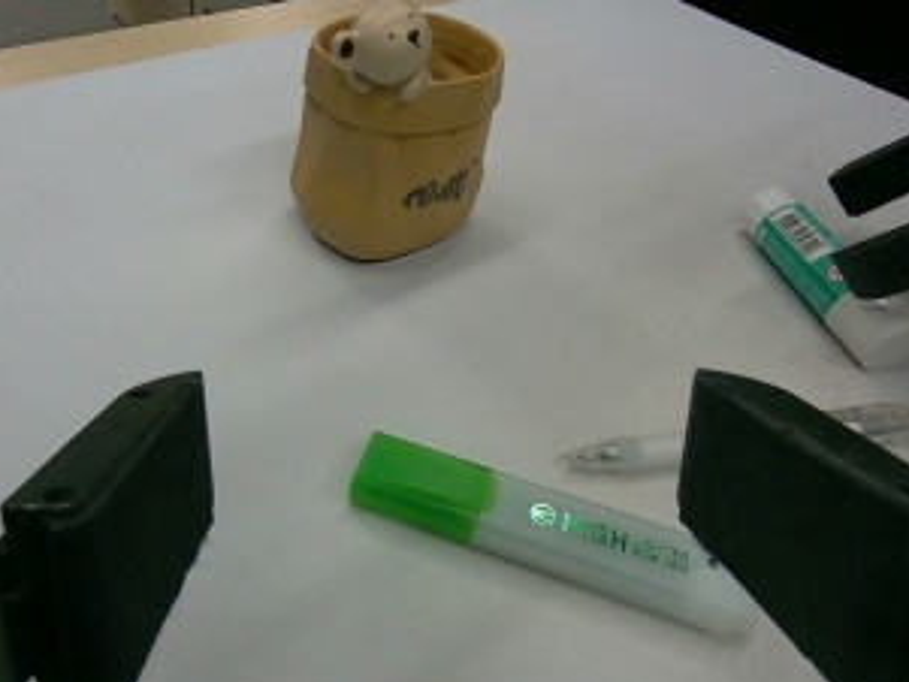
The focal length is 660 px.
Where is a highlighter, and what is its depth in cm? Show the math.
Position in the image: (551, 532)
Endpoints: (546, 572), (573, 495)
Size in pixels = √((573 - 546)² + (572 - 495)²) = 82 px
True size ≈ 2.4 cm
Depth = focal length · true size / size in pixels = 660 · 2.4 / 82 = 19.3 cm
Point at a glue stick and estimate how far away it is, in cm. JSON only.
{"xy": [831, 270], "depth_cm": 27.8}
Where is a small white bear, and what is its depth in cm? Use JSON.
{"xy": [385, 43], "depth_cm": 21.0}
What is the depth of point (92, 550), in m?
0.064
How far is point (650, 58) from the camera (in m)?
0.471
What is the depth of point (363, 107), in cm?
23.4
